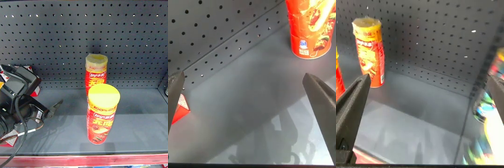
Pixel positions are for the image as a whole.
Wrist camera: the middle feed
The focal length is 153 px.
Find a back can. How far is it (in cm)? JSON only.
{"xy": [311, 28], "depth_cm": 21.6}
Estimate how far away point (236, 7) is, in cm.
25.7
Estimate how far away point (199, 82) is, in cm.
33.4
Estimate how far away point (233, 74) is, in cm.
31.9
